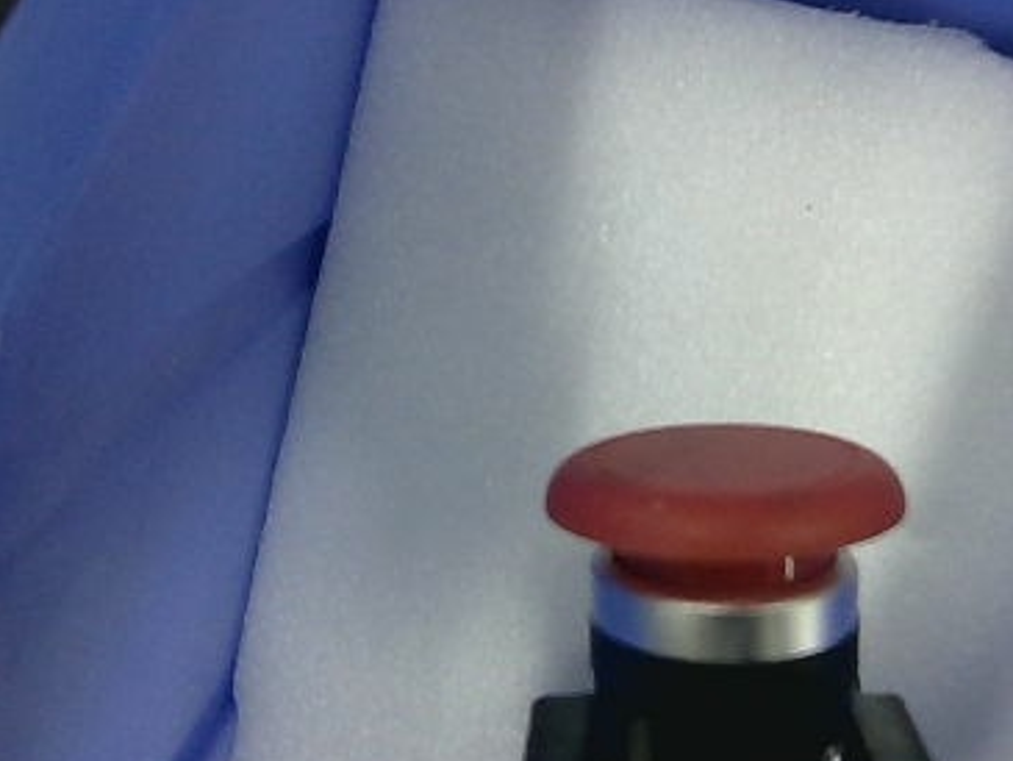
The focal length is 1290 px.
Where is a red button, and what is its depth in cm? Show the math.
Pixel: (706, 509)
Opposite edges: (548, 511), (903, 511)
Size in the image = 903 - 548 = 355 px
Real size ~ 4.1 cm
Distance = focal length * real size / size in the image = 1290 * 4.1 / 355 = 14.9 cm
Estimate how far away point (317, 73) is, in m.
0.17
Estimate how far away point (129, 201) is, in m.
0.11
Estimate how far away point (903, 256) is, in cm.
20.3
